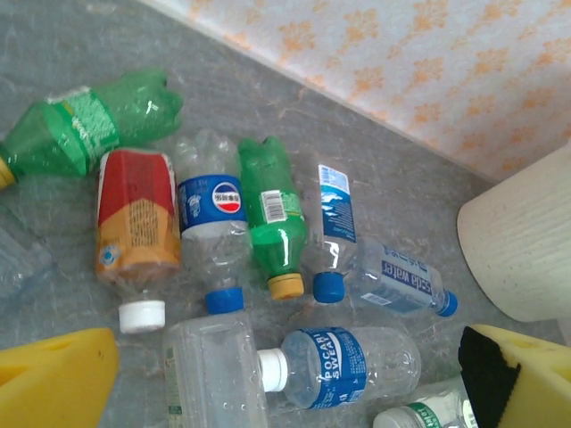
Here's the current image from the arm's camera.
Distance from the claw tips to the green bottle near (277, 222) is estimated at 8.6 inches.
Lining my fingers up with the blue label near (343, 365) takes a sideways move of 1.8 inches right.
To point right at the Pocari bottle near (324, 367), I need to shift 1.2 inches right and 5.8 inches down.
